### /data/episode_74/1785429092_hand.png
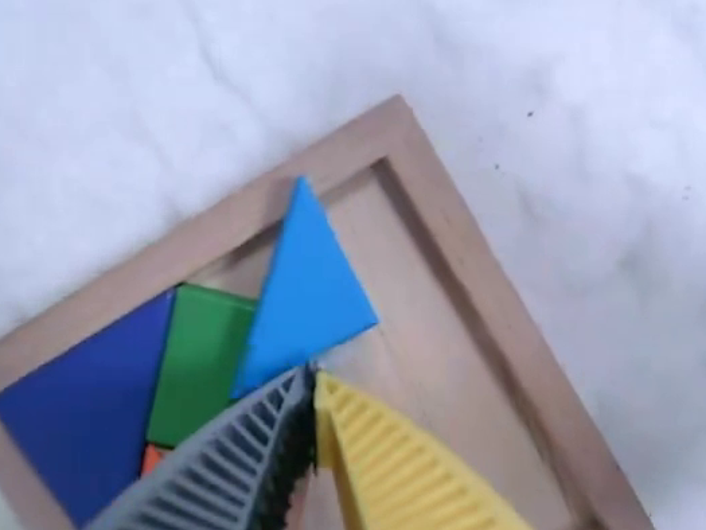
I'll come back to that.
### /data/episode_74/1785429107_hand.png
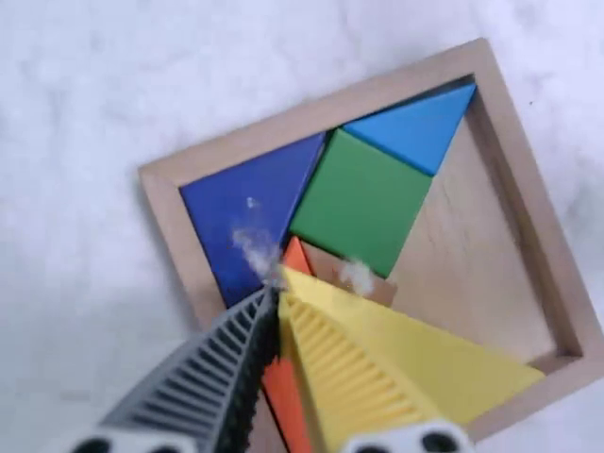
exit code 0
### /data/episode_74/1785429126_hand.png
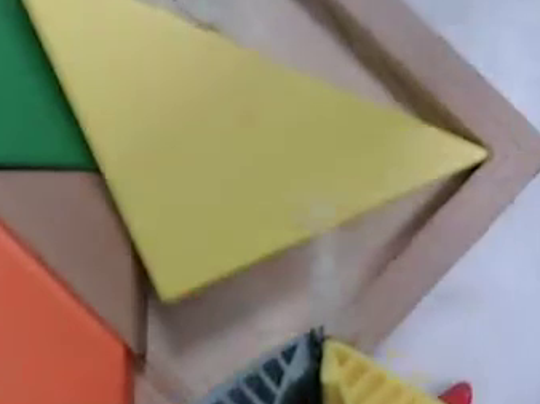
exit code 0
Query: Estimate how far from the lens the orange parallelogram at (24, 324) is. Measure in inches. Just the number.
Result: 5.6
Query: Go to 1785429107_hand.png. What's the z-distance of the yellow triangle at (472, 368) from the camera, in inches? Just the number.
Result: 5.3
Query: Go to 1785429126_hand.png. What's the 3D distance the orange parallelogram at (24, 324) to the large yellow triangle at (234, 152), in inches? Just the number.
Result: 2.0
